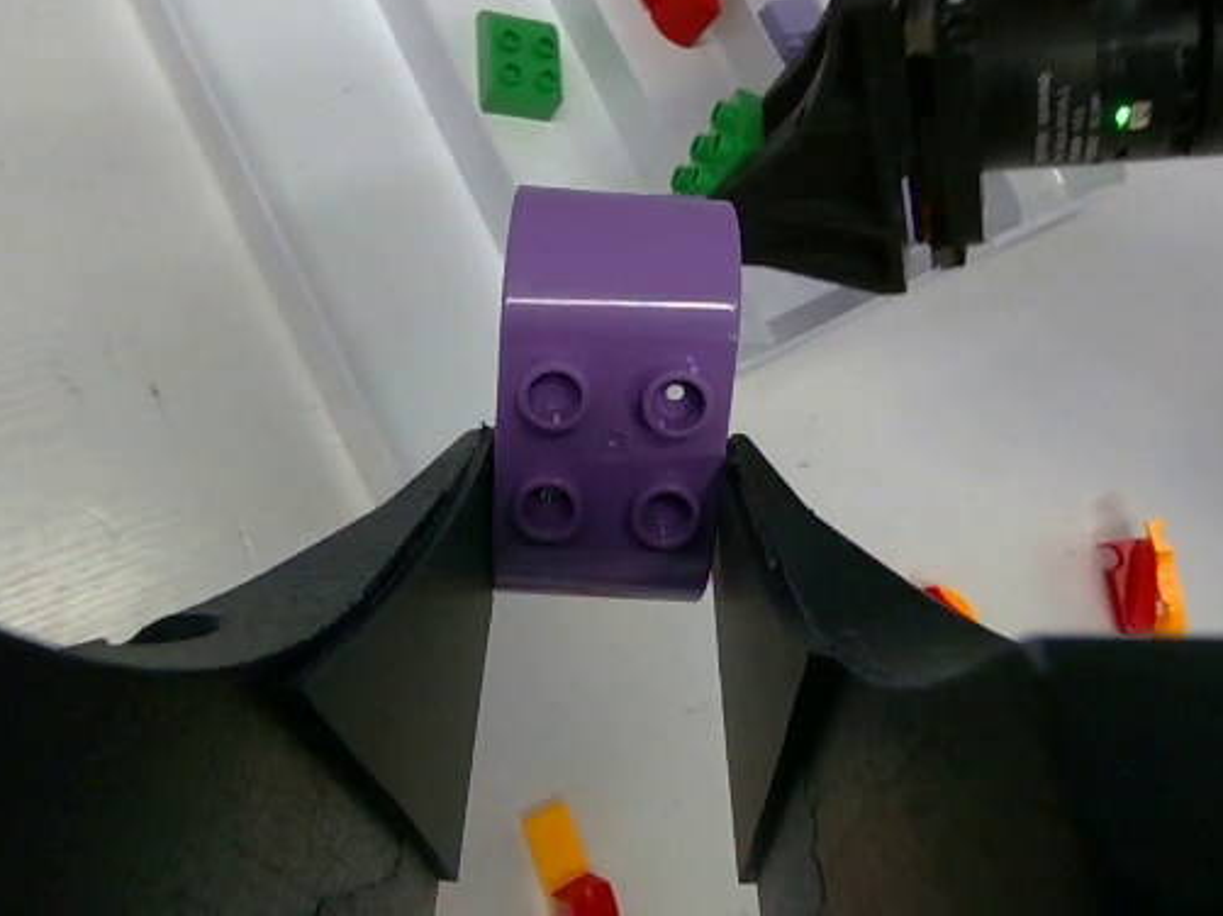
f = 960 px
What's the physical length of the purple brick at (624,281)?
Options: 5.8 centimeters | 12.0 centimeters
5.8 centimeters
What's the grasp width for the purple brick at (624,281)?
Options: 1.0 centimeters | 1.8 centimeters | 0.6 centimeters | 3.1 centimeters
3.1 centimeters
